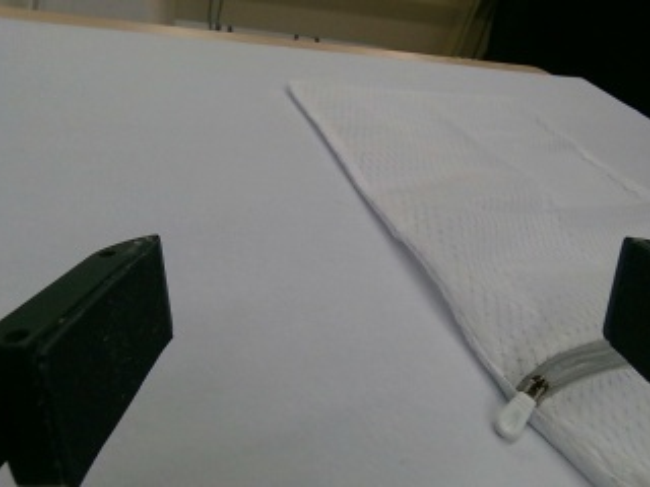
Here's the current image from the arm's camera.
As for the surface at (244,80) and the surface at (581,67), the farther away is the surface at (581,67).
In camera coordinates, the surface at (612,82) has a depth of 82.0 cm.
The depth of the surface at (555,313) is 23.3 cm.
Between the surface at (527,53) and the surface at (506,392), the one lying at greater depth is the surface at (527,53).
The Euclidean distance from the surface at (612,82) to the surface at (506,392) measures 87.3 cm.
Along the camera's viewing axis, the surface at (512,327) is 21.7 cm out.
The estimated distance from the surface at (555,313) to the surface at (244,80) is 29.0 cm.
